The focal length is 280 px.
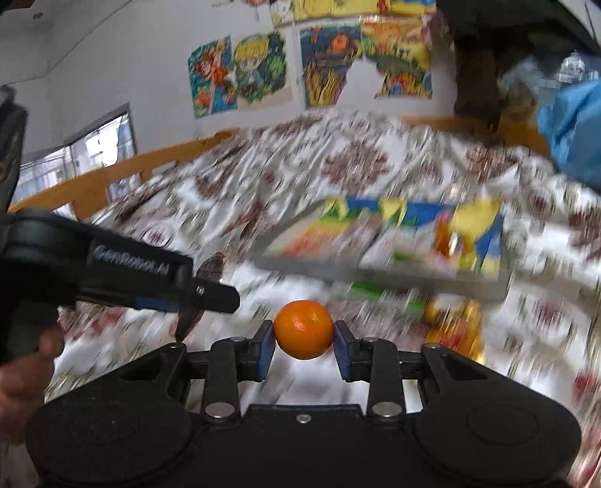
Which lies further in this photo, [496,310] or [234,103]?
[234,103]

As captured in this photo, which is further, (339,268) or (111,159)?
(111,159)

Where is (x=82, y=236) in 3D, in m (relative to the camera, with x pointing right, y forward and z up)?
(-0.081, 0.083, 0.004)

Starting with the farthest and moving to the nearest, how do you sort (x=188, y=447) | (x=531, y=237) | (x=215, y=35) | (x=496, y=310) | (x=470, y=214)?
(x=215, y=35)
(x=470, y=214)
(x=531, y=237)
(x=496, y=310)
(x=188, y=447)

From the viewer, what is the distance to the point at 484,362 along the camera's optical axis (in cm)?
19.8

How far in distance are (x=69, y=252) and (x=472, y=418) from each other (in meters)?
0.132

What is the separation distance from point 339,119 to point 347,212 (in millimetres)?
373

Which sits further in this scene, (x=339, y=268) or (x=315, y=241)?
(x=315, y=241)

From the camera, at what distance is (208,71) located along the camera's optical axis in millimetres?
1145

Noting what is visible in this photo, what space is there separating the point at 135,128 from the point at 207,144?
72.0cm

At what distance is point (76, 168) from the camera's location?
169.2 centimetres

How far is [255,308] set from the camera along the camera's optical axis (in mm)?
340

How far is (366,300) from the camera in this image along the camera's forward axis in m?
0.318

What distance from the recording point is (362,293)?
0.331 metres

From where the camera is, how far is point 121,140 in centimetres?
146.9

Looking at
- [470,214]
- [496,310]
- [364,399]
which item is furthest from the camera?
[470,214]

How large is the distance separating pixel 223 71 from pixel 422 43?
0.886 metres

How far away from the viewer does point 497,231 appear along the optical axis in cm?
35.2

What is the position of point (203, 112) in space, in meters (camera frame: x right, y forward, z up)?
(-0.476, 1.244, 0.651)

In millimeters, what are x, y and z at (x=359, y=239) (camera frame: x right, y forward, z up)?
(79, 375, 6)

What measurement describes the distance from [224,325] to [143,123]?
1545mm

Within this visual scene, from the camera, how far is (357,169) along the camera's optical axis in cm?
64.6

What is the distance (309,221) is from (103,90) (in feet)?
5.917
